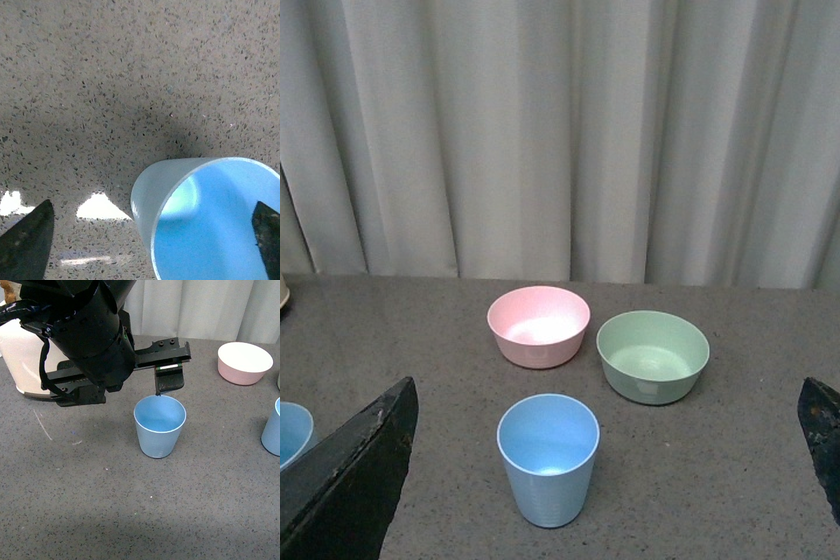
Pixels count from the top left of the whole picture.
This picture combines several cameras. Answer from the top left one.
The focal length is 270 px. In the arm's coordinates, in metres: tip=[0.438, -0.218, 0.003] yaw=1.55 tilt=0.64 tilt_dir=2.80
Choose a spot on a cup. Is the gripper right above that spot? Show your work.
Cup: at (215, 246)
Going straight down, the gripper lands at: (106, 197)
Gap right in the image ≈ 0.060 m
Gap up in the image ≈ -0.027 m
Image right, in the arm's axes = (cos(yaw), sin(yaw)) = (cos(1.55), sin(1.55)) = (0.021, 1.000)
Image up, in the arm's axes = (-sin(yaw), cos(yaw)) = (-1.000, 0.021)
Move = gap right * image right + gap up * image up = 0.060 * (0.021, 1.000) + (-0.027) * (-1.000, 0.021) = (0.028, 0.059) m
Target = tip + move = (0.438, -0.218) + (0.028, 0.059) = (0.466, -0.159) m
Length of the move = sqrt(0.028^2 + 0.059^2) = 0.065 m
Lined up (within 0.02 m)? 0.065 >= 0.02, so no
